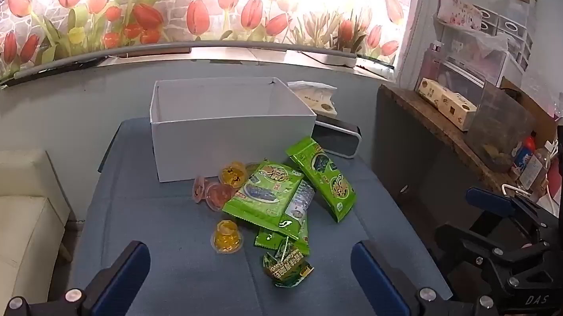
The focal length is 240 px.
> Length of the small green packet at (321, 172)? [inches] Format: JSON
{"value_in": 5.9}
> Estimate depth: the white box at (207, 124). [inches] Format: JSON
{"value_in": 14.5}
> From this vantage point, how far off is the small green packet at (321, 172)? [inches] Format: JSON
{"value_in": 16.0}
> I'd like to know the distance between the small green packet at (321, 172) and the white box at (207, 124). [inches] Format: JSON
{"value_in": 8.1}
